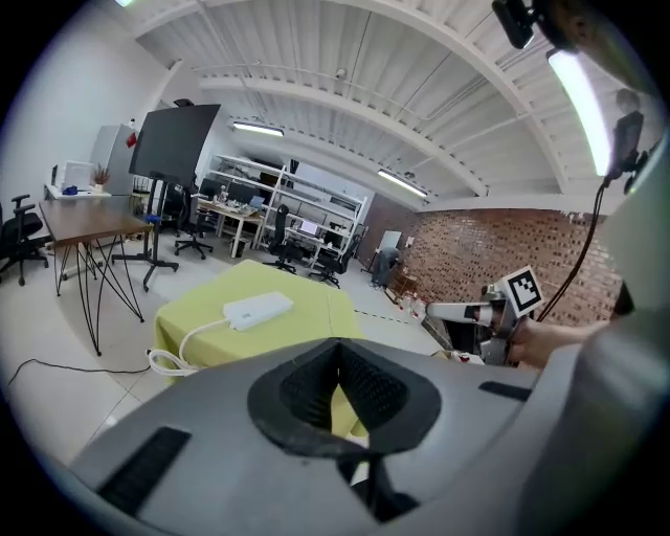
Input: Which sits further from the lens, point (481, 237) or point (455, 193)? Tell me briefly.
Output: Looks like point (455, 193).
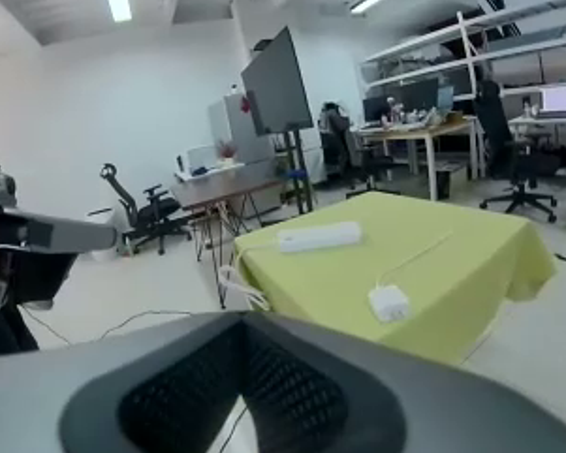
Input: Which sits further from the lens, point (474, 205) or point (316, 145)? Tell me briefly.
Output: Looks like point (316, 145).
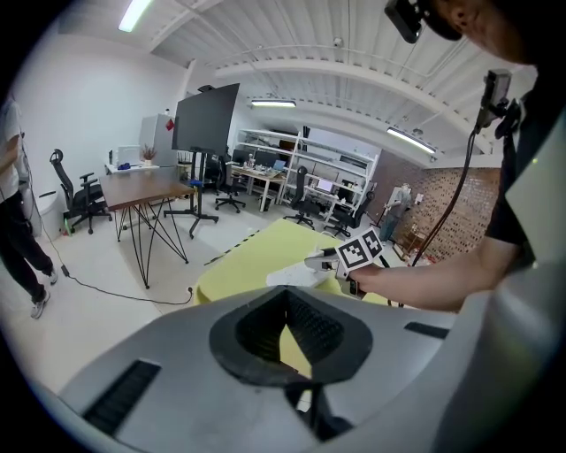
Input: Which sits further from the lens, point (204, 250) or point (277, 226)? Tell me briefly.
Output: Looks like point (204, 250).
